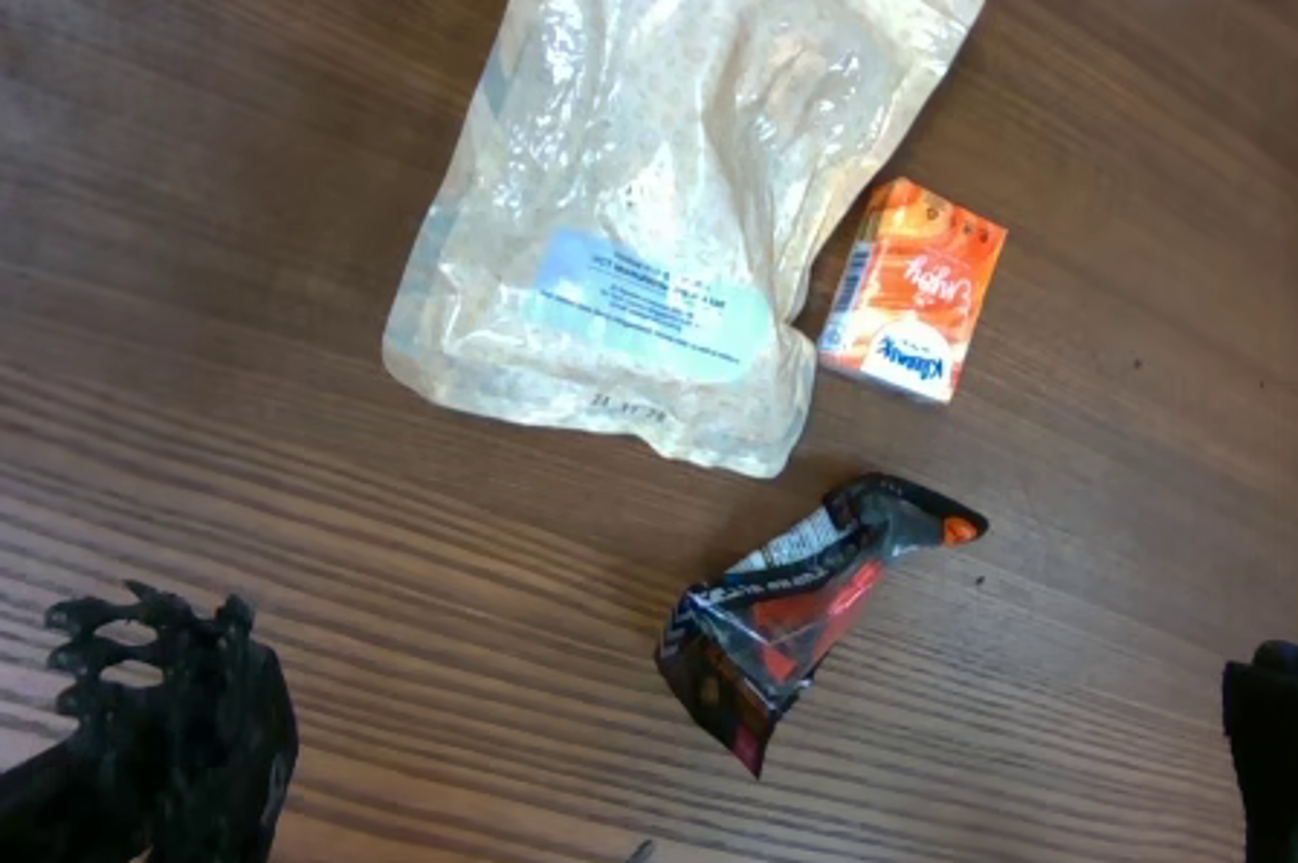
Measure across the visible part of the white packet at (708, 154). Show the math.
Physical size ≈ 13.3 cm
Opposite edges: (484, 72), (846, 205)
Apparent size = √((846 − 484)² + (205 − 72)²) = 386 px
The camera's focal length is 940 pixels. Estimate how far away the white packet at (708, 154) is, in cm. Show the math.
Distance from the camera = focal length × physical size / apparent size = 940 × 13.3 / 386 = 32.4 cm
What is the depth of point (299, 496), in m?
0.30
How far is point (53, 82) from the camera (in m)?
0.27
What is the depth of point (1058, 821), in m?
0.43
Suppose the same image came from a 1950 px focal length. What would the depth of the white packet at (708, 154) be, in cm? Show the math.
Distance from the camera = focal length × physical size / apparent size = 1950 × 13.3 / 386 = 67.2 cm
